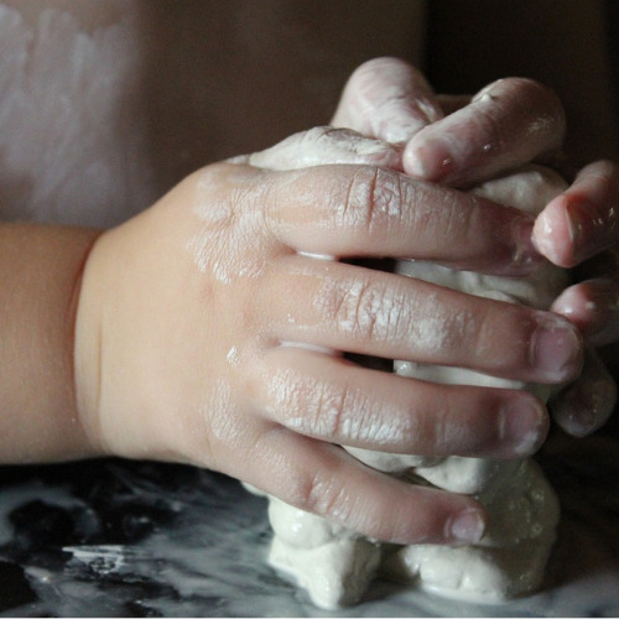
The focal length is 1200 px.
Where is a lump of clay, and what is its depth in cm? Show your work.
Pixel: (480, 478)
Edges: (358, 601), (562, 181)
Size in the image = √((562 − 358)² + (601 − 181)²) = 467 px
Physical size ≈ 10.5 cm
Distance from the camera = focal length × physical size / size in the image = 1200 × 10.5 / 467 = 27.0 cm
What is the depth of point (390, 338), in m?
0.254
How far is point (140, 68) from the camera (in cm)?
35.9
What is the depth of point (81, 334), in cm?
31.7
